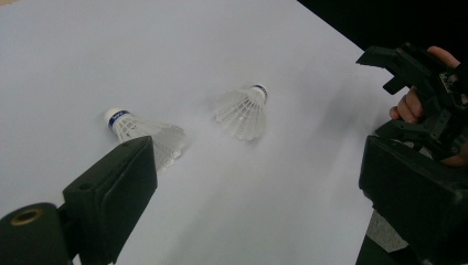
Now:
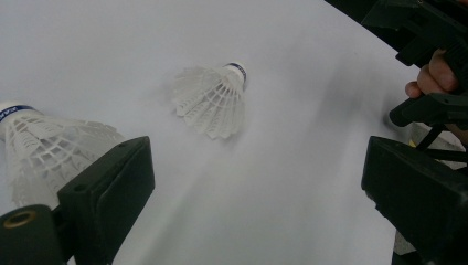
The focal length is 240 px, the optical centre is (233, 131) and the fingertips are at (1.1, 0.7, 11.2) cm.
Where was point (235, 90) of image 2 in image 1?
[258, 105]
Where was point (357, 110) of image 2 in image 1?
[352, 125]
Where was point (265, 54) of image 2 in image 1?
[282, 77]
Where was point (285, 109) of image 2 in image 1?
[295, 121]
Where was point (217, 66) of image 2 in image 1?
[246, 87]
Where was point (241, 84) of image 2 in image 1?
[263, 100]
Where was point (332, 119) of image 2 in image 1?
[331, 131]
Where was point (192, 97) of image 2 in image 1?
[227, 109]
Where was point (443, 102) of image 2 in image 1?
[399, 127]
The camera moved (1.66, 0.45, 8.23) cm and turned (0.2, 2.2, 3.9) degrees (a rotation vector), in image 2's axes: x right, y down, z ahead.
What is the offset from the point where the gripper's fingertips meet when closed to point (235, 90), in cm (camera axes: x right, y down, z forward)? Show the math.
Match in image 1: (258, 105)
Lens distortion: small, but the point shifts too little to triangulate reliably
Depth by eye ≈ 23.8 cm
Right of the camera = (x - centre x) * depth / focal length = (235 - 233) * 23.8 / 240 = 0.2 cm
Down from the camera = (y - centre y) * depth / focal length = (90 - 131) * 23.8 / 240 = -4.1 cm
Offset = (right, down, depth) - fingertips = (0.2, -4.1, 23.8) - (1.1, 0.7, 11.2) = (-0.9, -4.8, 12.6) cm
Between the fingers? no
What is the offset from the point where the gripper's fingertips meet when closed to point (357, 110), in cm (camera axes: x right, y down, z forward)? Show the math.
Match in image 1: (352, 125)
Lens distortion: small
Without the rotation = (352, 125) rotated by (-0.2, -2.2, -3.9) degrees = (340, 118)
Disparity in x = 340 - 357 = -17 px
Pixels from centre = 340 - 233 = 107 px
Depth = (focal length * move right - pixels from centre * move ahead) / disparity = (240 * 1.66 - 107 * 8.23) / (-17) = (398.4 - 880.61) / (-17) = -482.21 / (-17) = 28.4 cm
Right of the camera = (x - centre x) * depth / focal length = (357 - 233) * 28.4 / 240 = 14.7 cm
Down from the camera = (y - centre y) * depth / focal length = (110 - 131) * 28.4 / 240 = -2.5 cm
Offset = (right, down, depth) - fingertips = (14.7, -2.5, 28.4) - (1.1, 0.7, 11.2) = (13.6, -3.2, 17.2) cm
Between the fingers? no
